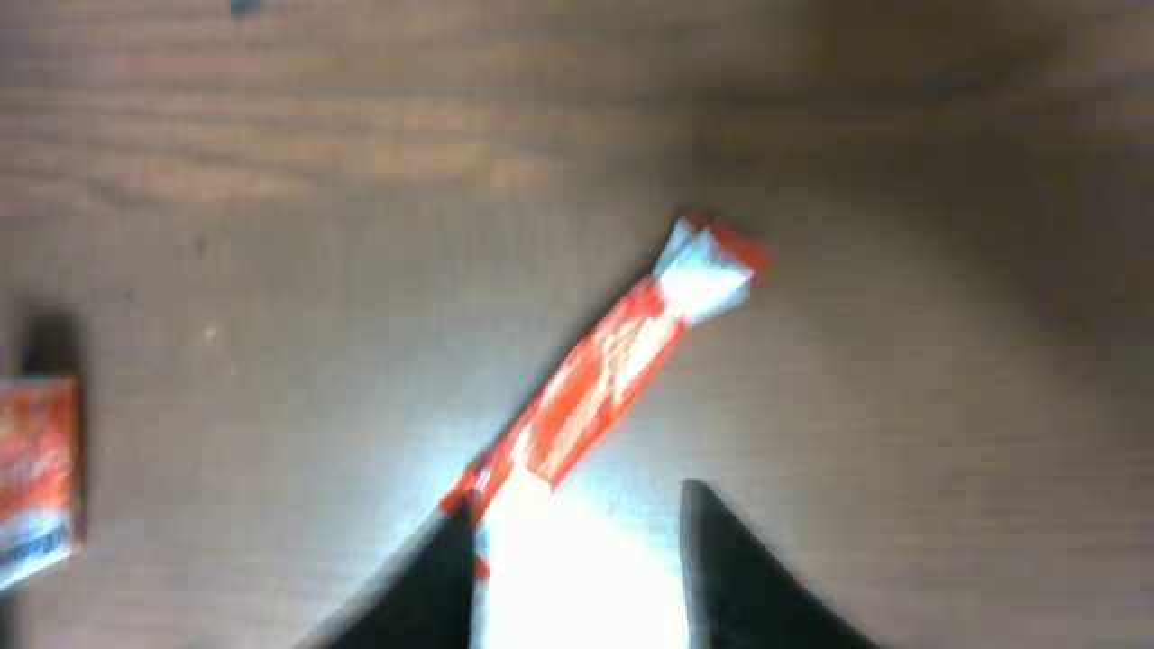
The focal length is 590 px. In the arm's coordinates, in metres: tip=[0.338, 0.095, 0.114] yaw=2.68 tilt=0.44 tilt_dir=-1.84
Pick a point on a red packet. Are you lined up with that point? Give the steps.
Red packet: at (38, 402)
Where the gripper would land: (602, 417)
Offset right in the picture ≈ -0.215 m
Offset up in the picture ≈ 0.004 m
Picture right, in the arm's axes = (cos(yaw), sin(yaw)) = (cos(2.68), sin(2.68)) = (-0.895, 0.445)
Picture up, in the arm's axes = (-sin(yaw), cos(yaw)) = (-0.445, -0.895)
Move = offset right × picture right + offset up × picture up = -0.215 × (-0.895, 0.445) + 0.004 × (-0.445, -0.895) = (0.191, -0.099) m
Target = tip + move = (0.338, 0.095) + (0.191, -0.099) = (0.529, -0.004) m
Distance to move = √(0.191² + (-0.099)²) = 0.215 m
Lined up (within 0.02 m)? 0.215 ≥ 0.02, so no
